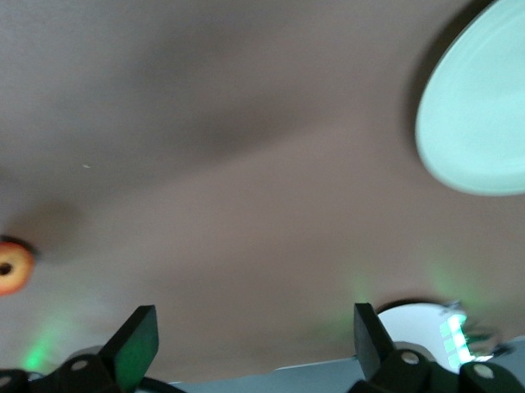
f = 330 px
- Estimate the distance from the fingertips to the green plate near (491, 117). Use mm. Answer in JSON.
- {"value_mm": 301}
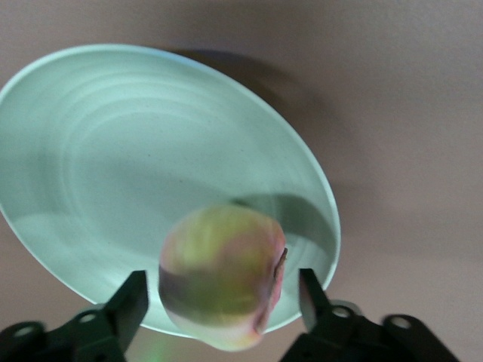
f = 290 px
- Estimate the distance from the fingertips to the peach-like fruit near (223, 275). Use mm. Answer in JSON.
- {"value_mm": 34}
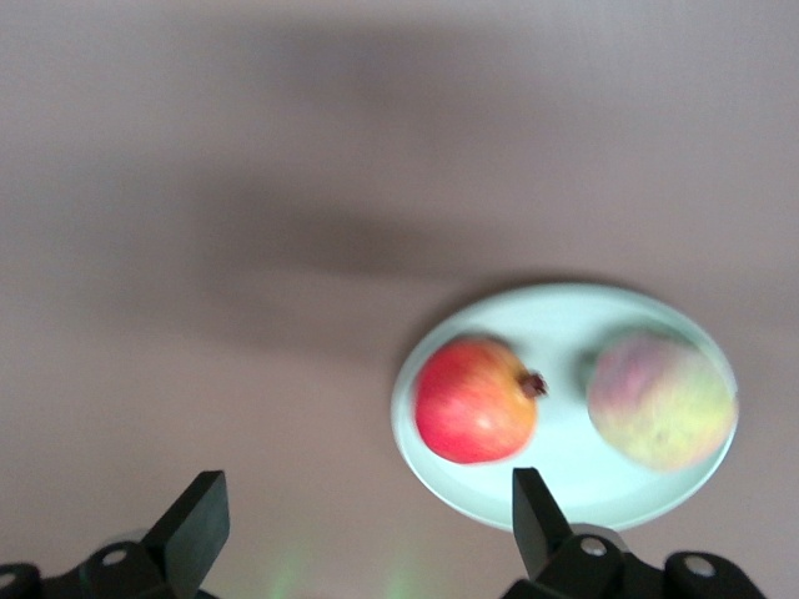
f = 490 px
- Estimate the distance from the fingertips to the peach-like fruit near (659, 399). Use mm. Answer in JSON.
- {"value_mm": 183}
